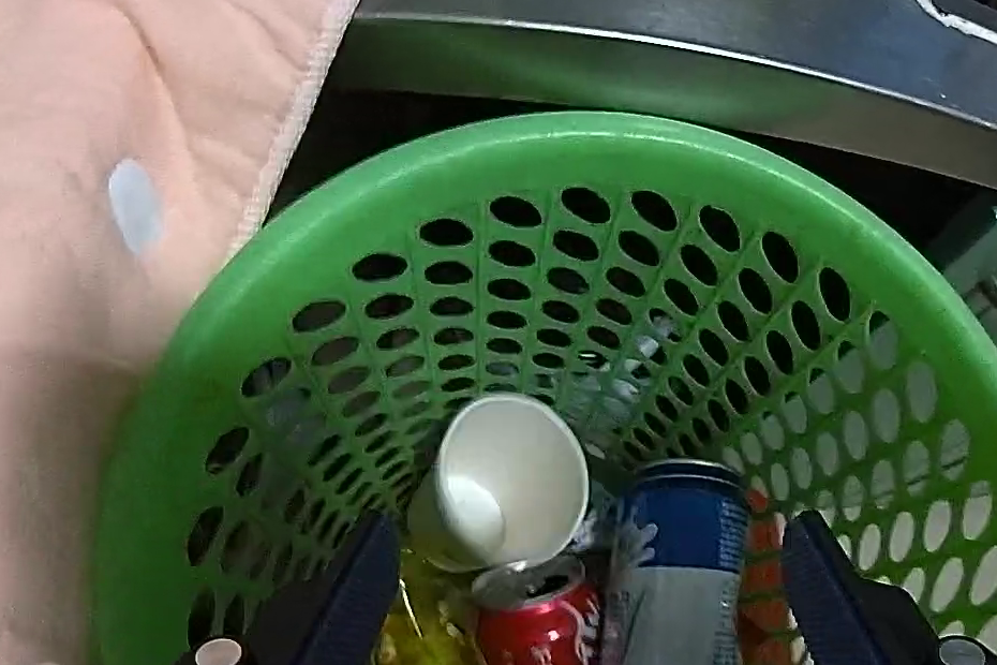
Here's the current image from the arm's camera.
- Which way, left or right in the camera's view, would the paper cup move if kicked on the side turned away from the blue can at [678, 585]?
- right
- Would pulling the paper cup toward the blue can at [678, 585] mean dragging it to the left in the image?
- no
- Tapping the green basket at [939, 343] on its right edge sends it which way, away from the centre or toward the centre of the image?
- toward the centre
